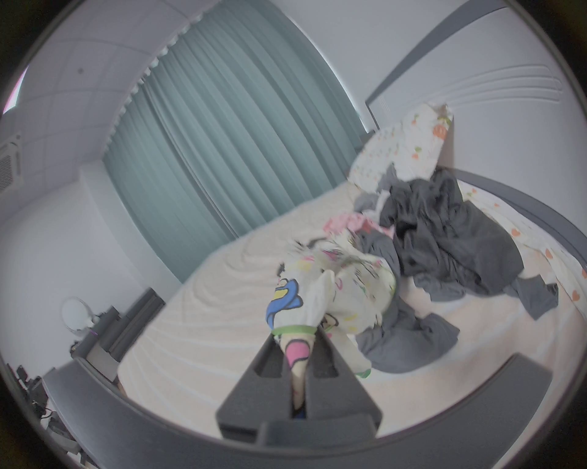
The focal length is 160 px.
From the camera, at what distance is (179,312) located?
2.450 feet

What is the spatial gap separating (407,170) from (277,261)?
0.54 m

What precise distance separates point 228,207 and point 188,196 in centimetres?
54.9

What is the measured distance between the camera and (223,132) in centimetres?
128.8

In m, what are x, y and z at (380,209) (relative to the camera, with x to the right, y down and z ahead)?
(0.233, -0.067, 0.384)

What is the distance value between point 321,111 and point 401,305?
1.54 m

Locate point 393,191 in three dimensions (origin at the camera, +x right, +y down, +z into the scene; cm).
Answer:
(21.4, -9.2, 29.7)

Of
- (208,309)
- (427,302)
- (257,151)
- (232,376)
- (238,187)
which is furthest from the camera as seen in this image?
(238,187)

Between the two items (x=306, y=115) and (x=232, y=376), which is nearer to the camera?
(x=232, y=376)

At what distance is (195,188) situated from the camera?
1.58m

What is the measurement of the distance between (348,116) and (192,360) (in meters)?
1.84

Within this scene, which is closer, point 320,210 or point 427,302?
point 427,302

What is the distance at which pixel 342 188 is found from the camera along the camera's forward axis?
1005mm

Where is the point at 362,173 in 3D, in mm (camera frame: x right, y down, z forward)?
(364, -321, 757)

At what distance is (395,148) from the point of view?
49.6 centimetres

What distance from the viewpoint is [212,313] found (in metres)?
0.56

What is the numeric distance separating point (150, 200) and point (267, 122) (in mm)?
1894

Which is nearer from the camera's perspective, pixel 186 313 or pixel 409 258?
pixel 409 258

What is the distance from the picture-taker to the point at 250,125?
1.25 metres

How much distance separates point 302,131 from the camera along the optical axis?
1.26 metres

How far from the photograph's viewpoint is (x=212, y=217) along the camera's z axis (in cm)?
171.4

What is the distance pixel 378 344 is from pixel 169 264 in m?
3.01

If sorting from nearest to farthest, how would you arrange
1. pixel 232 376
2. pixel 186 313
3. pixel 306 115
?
pixel 232 376
pixel 186 313
pixel 306 115
